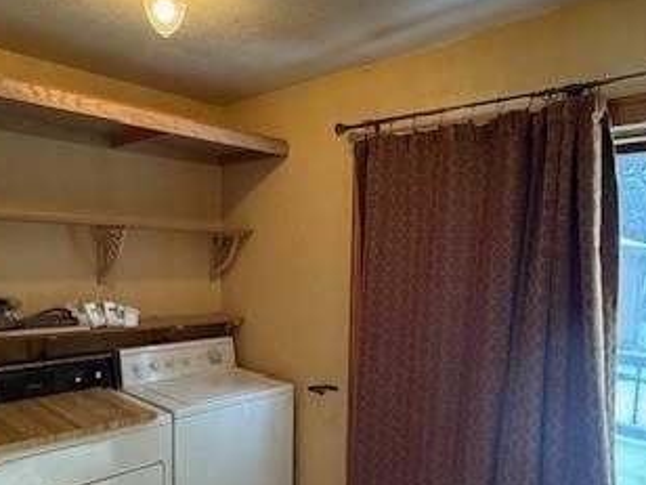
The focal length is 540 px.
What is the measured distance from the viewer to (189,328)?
9.47 ft

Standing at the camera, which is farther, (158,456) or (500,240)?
(158,456)

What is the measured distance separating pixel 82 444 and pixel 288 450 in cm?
100

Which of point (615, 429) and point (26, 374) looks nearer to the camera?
point (615, 429)

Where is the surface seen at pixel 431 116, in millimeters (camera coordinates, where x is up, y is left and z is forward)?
(481, -439, 2140)

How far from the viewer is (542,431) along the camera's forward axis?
1.59 meters

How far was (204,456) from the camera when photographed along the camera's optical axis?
2.30 m

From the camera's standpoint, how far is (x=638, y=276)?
5.69ft

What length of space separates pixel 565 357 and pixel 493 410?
1.01 ft

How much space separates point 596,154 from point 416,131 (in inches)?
29.6

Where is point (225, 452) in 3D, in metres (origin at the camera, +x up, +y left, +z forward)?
(-0.94, 0.42, 2.37)

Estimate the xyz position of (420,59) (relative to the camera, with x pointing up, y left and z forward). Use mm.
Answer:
(721, -410, 2226)

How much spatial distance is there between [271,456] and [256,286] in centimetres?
88

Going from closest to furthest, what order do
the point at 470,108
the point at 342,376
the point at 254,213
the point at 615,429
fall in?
1. the point at 615,429
2. the point at 470,108
3. the point at 342,376
4. the point at 254,213

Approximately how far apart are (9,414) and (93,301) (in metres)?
0.66

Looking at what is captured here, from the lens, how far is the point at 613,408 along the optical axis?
1.54m

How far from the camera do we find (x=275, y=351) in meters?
2.78

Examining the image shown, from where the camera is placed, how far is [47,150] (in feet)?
8.52

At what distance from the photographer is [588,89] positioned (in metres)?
1.65

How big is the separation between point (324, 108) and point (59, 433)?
171cm

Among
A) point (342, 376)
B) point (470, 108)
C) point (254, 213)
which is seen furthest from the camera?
point (254, 213)

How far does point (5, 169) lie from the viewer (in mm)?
2481

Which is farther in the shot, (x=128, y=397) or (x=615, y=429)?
(x=128, y=397)
